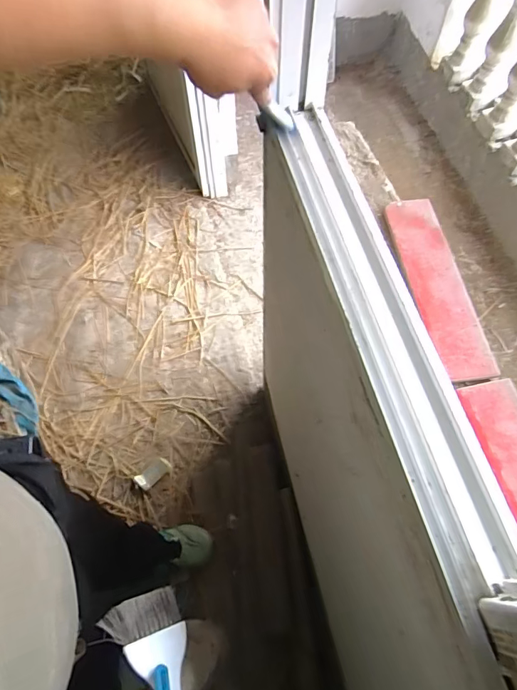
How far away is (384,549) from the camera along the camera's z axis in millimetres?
492

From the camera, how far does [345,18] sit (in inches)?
83.65

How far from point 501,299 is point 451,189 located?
0.563m

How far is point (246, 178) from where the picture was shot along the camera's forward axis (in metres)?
1.928

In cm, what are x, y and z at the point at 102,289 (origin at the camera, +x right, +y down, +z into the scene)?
(-59.3, -21.0, 160.9)

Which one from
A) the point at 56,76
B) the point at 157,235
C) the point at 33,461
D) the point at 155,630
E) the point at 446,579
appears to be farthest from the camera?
the point at 56,76

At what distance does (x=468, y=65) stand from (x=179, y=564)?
224.7cm

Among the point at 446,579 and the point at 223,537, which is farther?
the point at 223,537

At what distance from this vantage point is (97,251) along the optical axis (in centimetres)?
166.4

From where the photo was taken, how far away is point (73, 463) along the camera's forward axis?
1334 millimetres

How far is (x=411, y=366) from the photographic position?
1.323 ft

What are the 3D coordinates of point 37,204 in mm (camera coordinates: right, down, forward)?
(-912, -580, 1749)

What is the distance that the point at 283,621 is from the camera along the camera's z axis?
1.049m

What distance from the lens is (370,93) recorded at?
2168 millimetres

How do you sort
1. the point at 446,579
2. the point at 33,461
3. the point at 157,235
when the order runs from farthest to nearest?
the point at 157,235 → the point at 33,461 → the point at 446,579

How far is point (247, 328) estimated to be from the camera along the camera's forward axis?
5.166 feet

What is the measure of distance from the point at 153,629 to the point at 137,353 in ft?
3.718

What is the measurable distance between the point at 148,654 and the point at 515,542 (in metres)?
0.386

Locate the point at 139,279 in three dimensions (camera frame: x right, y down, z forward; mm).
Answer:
(-457, -251, 1634)

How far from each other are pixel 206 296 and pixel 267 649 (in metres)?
1.129

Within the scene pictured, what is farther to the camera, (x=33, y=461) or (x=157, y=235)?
(x=157, y=235)

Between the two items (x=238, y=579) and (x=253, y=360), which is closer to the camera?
(x=238, y=579)

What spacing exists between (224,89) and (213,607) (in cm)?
116.4
